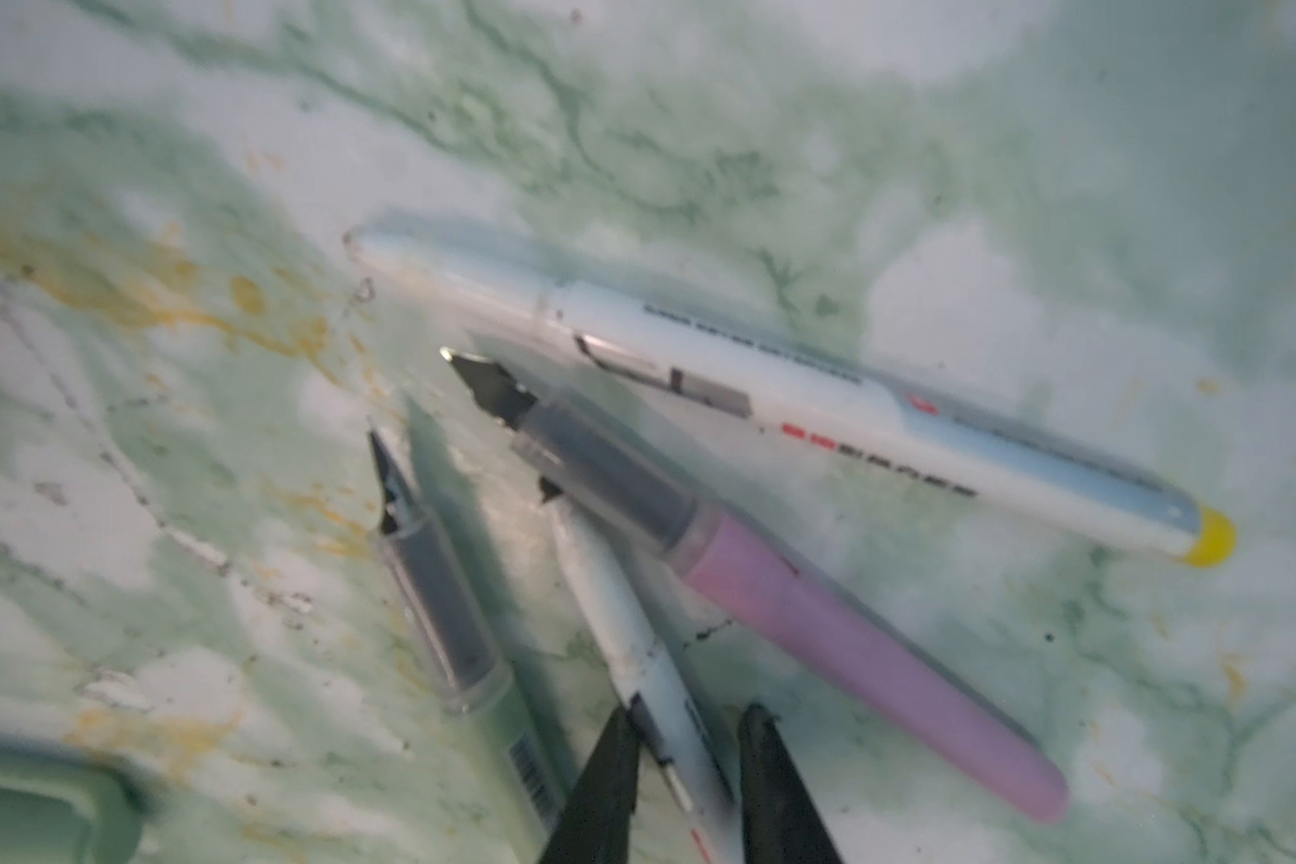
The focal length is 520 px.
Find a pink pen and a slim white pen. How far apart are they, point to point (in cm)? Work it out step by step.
Pink pen: at (741, 574), depth ≈ 7.9 cm
Slim white pen: at (642, 671), depth ≈ 8.5 cm
Difference in the image plane ≈ 2.2 cm
Depth difference = 8.5 − 7.9 = 0.6 cm
Total distance = √(difference in the image plane² + depth difference²) = √(2.2² + 0.6²) = 2.3 cm
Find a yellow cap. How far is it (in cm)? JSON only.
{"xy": [1217, 532], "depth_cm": 7.8}
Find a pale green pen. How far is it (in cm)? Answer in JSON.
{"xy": [471, 674], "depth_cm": 8.4}
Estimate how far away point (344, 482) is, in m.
0.08
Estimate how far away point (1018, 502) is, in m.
0.08
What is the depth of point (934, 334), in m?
0.08
